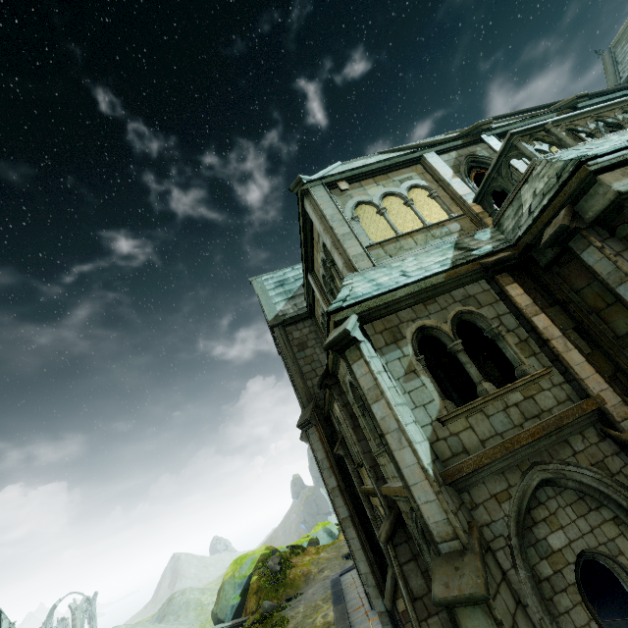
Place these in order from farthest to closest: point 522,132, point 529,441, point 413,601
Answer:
1. point 522,132
2. point 413,601
3. point 529,441

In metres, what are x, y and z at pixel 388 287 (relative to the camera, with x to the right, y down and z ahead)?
(1.66, -0.58, 7.05)

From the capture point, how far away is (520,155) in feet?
26.8

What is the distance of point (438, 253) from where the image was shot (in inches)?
335

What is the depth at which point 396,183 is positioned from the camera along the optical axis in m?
10.8

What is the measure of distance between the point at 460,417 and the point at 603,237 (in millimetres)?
4336

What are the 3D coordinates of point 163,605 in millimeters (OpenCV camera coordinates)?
(-28556, 55345, 59531)

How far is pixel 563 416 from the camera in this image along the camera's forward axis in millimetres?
5707

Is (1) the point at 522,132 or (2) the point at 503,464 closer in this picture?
(2) the point at 503,464

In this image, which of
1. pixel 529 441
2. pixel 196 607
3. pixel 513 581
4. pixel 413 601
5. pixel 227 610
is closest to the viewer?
pixel 513 581

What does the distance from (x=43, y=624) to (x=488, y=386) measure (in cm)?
10133

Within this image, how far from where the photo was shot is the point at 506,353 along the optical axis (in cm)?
672

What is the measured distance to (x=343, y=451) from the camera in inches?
514

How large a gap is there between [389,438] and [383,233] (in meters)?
17.6

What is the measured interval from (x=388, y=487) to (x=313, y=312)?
1129 cm

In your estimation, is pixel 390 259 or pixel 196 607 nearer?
pixel 390 259

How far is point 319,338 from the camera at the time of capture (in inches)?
699

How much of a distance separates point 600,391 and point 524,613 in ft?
13.1

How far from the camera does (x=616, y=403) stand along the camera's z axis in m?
5.82

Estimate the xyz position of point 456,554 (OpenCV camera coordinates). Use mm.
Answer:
(2149, 3626, 4727)

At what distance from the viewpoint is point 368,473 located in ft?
28.8

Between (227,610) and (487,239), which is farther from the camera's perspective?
(227,610)

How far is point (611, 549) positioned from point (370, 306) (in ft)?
18.7
